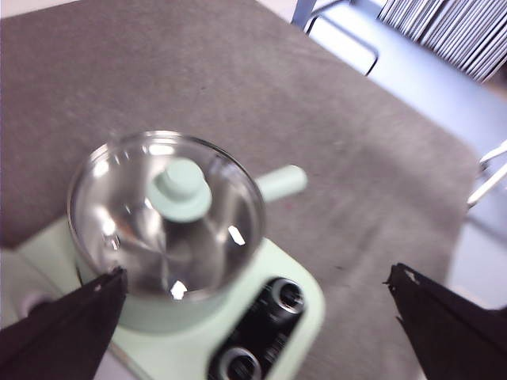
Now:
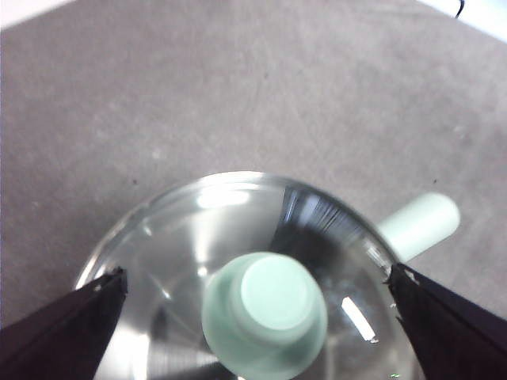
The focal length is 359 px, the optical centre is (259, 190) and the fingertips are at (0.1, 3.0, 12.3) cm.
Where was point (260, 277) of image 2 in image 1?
[177, 167]
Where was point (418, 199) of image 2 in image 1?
[284, 168]
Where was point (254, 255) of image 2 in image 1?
[176, 161]
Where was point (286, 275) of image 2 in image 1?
[190, 167]
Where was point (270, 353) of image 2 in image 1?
[179, 201]
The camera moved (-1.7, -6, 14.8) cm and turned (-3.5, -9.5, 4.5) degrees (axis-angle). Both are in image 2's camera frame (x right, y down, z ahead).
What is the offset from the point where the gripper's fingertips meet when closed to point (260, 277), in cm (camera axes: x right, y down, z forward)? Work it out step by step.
Match in image 1: (177, 167)
Lens distortion: small
Without the rotation = (177, 167) rotated by (3.5, 9.5, -4.5) degrees = (235, 150)
Shift in y = 150 - 277 = -127 px
Pixels from centre = 150 - 190 = -40 px
Depth = (focal length × move down - pixels from centre × move ahead) / shift = (359 × (-6) - (-40) × 14.8) / (-127) = (-2154 - (-592)) / (-127) = -1562 / (-127) = 12.3 cm
Right of the camera = (x - centre x) × depth / focal length = (260 - 259) × 12.3 / 359 = 0.0 cm
Down from the camera = (y - centre y) × depth / focal length = (277 - 190) × 12.3 / 359 = 3.0 cm
Offset = (right, down, depth) - fingertips = (0.0, 3.0, 12.3) - (0.1, 3.0, 12.3) = (-0.1, 0.0, 0.0) cm
Between the fingers? yes
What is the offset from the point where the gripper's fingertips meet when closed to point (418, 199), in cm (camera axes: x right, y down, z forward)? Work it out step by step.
Match in image 1: (284, 168)
Lens distortion: small
Without the rotation = (284, 168) rotated by (3.5, 9.5, -4.5) degrees = (343, 141)
Shift in x = 343 - 418 = -75 px
Pixels from centre = 343 - 259 = 84 px
Depth = (focal length × move right - pixels from centre × move ahead) / shift = (359 × (-1.7) - 84 × 14.8) / (-75) = (-610.3 - 1243.2) / (-75) = -1853.5 / (-75) = 24.7 cm
Right of the camera = (x - centre x) × depth / focal length = (418 - 259) × 24.7 / 359 = 10.9 cm
Down from the camera = (y - centre y) × depth / focal length = (199 - 190) × 24.7 / 359 = 0.6 cm
Offset = (right, down, depth) - fingertips = (10.9, 0.6, 24.7) - (0.1, 3.0, 12.3) = (10.8, -2.4, 12.4) cm
Between the fingers? no
